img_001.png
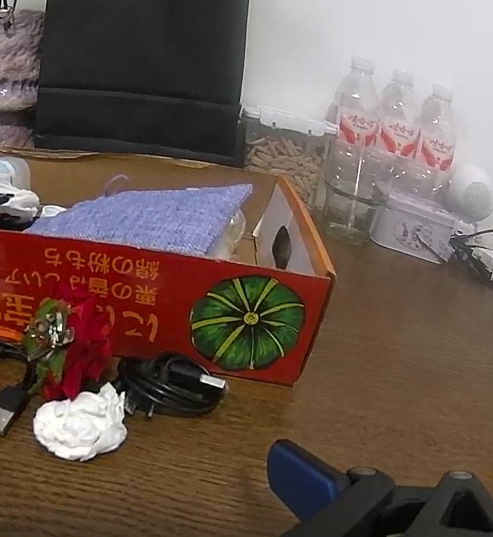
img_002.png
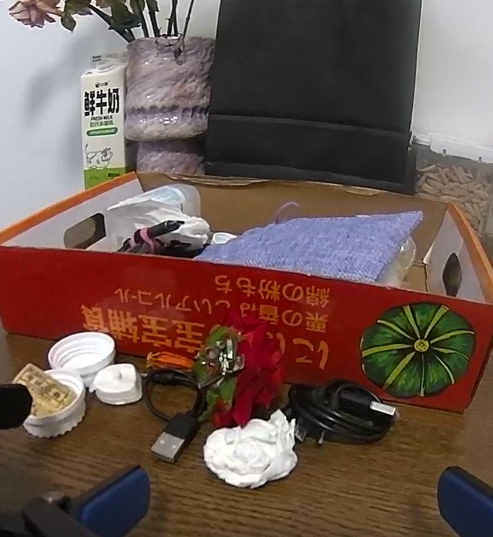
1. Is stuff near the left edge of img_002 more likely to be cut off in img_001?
yes
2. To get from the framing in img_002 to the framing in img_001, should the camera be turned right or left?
right
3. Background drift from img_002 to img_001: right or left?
left
